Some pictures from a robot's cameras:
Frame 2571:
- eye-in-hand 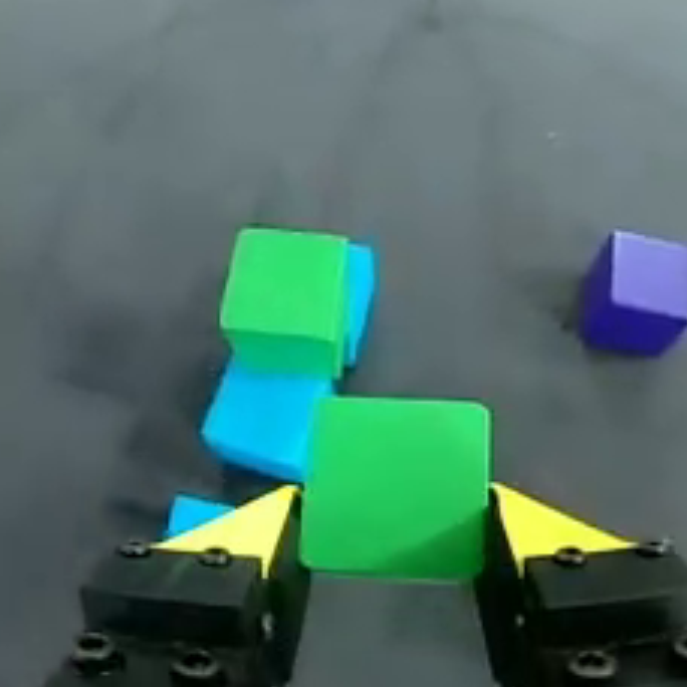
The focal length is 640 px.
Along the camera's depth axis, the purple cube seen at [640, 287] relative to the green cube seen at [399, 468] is farther.
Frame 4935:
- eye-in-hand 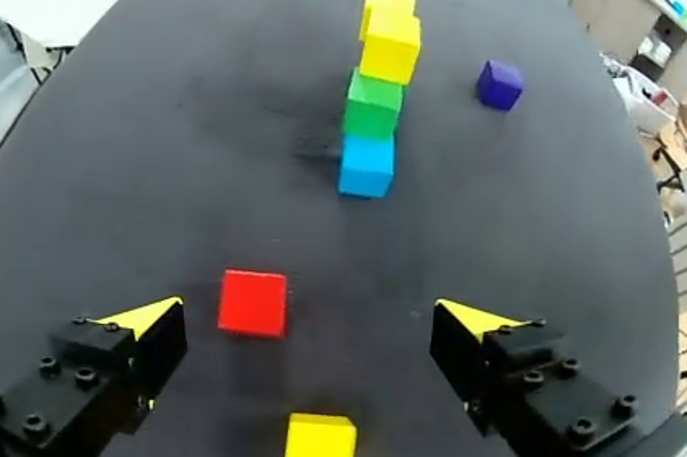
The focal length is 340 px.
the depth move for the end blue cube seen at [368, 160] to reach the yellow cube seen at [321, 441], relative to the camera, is closer
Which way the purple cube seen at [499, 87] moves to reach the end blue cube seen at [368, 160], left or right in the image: left.
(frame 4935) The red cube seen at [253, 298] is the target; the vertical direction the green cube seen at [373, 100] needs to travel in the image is down.
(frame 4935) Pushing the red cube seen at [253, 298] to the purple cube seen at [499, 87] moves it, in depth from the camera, farther
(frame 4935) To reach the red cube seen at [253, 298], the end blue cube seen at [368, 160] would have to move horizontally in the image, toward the left.
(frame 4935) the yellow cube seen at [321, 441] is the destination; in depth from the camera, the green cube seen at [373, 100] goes closer
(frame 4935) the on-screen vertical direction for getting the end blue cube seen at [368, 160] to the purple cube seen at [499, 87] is up
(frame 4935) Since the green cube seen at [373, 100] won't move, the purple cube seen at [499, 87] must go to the left in the image to meet it.
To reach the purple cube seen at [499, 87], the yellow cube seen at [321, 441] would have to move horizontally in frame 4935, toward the right.
